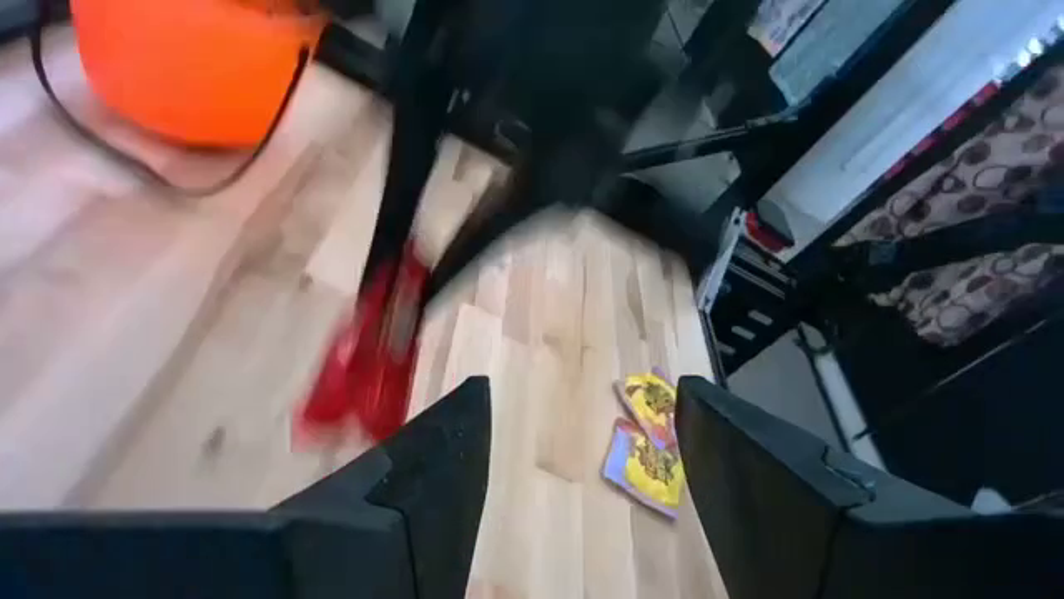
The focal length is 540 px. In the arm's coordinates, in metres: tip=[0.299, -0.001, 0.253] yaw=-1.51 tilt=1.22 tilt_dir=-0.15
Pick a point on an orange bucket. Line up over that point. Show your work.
Orange bucket: pixel (190, 60)
Where the gripper would land: below the picture
Offset right in the picture ≈ -0.205 m
Offset up in the picture ≈ 0.335 m
Picture right, in the arm's axes = (cos(yaw), sin(yaw)) = (cos(-1.51), sin(-1.51)) = (0.061, -0.998)
Picture up, in the arm's axes = (-sin(yaw), cos(yaw)) = (0.998, 0.061)
Move = offset right × picture right + offset up × picture up = -0.205 × (0.061, -0.998) + 0.335 × (0.998, 0.061) = (0.322, 0.225) m
Goal = tip + move = (0.299, -0.001) + (0.322, 0.225) = (0.621, 0.224) m
Length of the move = √(0.322² + 0.225²) = 0.393 m
Lined up before moving (within 0.02 m)? 0.393 ≥ 0.02, so no
